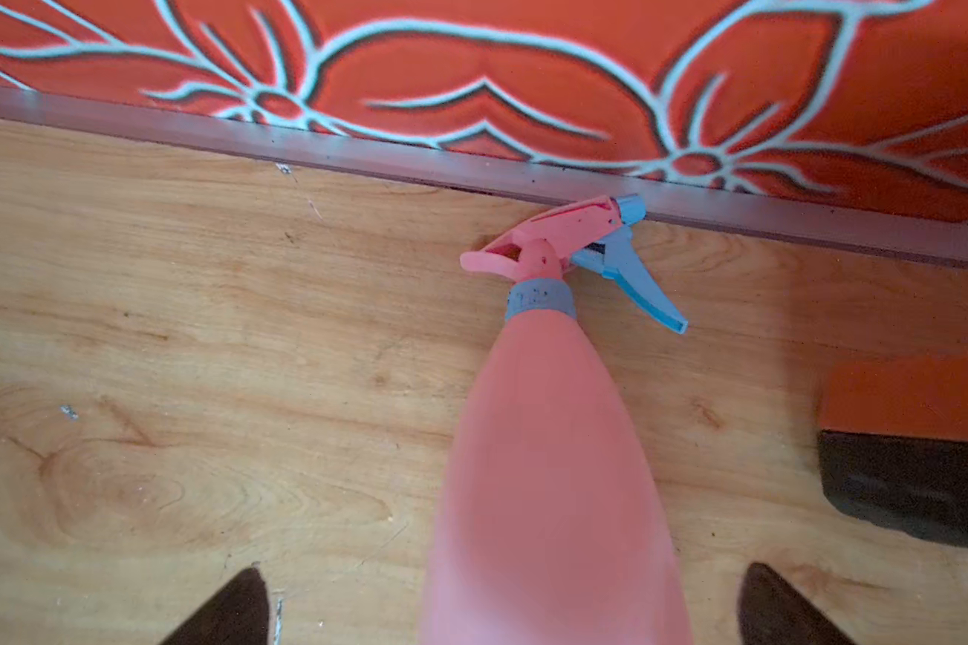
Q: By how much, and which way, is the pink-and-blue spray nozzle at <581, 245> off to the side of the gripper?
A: 3.3 centimeters right
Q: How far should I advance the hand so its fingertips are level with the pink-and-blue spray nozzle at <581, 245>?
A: Roughly 15.7 centimeters
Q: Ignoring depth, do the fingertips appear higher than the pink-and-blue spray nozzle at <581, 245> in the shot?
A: No
